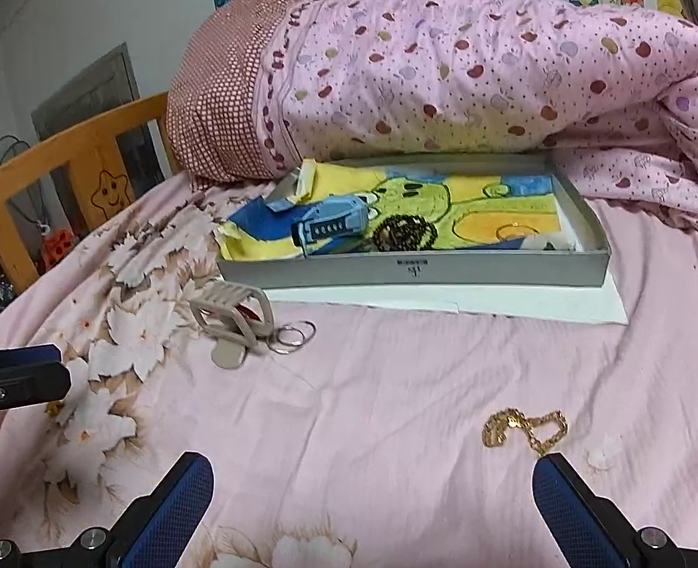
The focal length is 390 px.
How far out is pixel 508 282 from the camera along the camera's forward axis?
0.948ft

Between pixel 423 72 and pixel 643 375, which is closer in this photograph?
pixel 643 375

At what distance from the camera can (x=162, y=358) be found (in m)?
0.29

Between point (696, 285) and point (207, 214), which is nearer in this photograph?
point (696, 285)

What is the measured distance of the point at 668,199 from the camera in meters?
0.31

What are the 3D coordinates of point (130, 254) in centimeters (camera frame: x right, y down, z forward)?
(-28.5, -4.8, 44.7)

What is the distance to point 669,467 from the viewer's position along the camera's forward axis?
13.0cm

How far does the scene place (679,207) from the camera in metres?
0.30

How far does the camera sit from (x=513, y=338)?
24.2cm

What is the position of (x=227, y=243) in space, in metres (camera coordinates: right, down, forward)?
(-0.119, -0.042, 0.363)

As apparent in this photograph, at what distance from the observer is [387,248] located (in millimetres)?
337

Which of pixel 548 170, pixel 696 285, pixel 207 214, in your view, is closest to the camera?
pixel 696 285

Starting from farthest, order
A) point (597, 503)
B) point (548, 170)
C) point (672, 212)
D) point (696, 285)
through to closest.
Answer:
1. point (548, 170)
2. point (672, 212)
3. point (696, 285)
4. point (597, 503)

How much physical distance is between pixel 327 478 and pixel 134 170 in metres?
1.84

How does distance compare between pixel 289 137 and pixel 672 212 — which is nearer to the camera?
pixel 672 212

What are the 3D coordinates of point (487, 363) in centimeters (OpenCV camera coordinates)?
(8.7, 4.9, 22.7)

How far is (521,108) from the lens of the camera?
361mm

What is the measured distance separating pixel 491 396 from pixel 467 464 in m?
0.05

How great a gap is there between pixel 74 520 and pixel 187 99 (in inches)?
24.19

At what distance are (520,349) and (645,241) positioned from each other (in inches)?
8.48

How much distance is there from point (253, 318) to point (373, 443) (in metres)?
0.13

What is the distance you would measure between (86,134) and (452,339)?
66.8 centimetres

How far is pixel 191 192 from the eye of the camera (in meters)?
0.63
